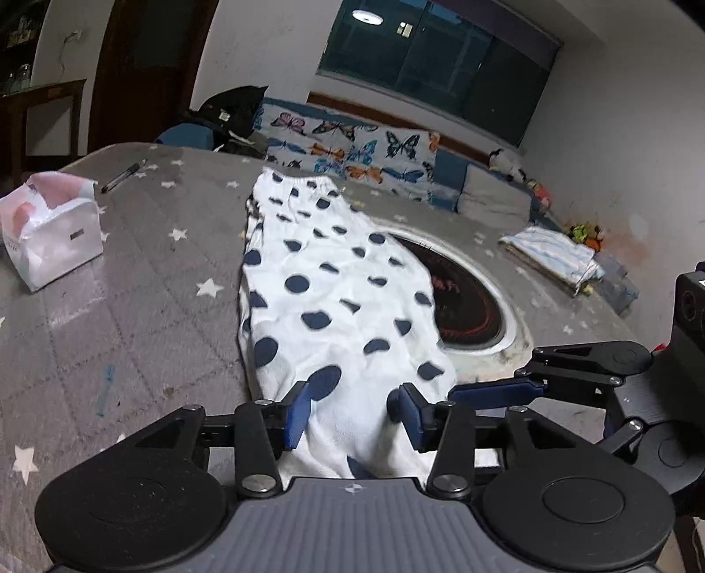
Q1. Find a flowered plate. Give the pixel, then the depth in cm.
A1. I can't see the flowered plate here.

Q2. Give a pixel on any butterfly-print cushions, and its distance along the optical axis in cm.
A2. (353, 150), 177 centimetres

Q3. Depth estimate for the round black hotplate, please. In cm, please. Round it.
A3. The distance from the camera to the round black hotplate is 37 centimetres.

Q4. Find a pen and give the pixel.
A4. (124, 175)

